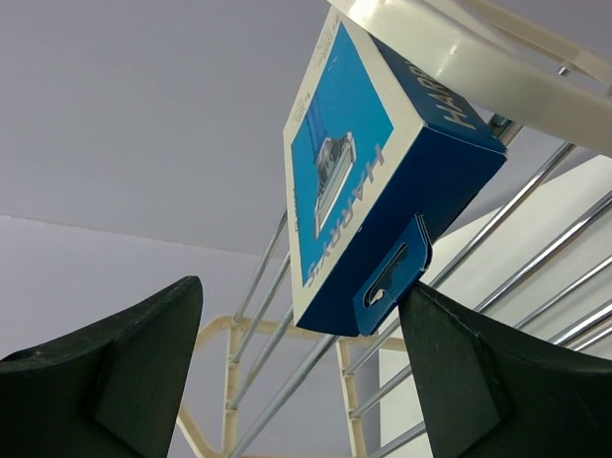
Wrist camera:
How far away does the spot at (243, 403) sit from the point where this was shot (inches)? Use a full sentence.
The spot at (243, 403) lies at roughly 28.4 in from the camera.
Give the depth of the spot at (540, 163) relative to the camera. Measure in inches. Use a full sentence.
The spot at (540, 163) sits 19.6 in from the camera.
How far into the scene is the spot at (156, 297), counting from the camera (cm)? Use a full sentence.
Along the camera's viewing axis, the spot at (156, 297) is 11.8 cm out.
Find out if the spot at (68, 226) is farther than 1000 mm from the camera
No
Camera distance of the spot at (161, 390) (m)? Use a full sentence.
The z-distance from the camera to the spot at (161, 390) is 0.108 m.
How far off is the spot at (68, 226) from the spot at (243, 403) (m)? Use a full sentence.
A straight line from the spot at (243, 403) to the spot at (68, 226) would be 0.470 m long.
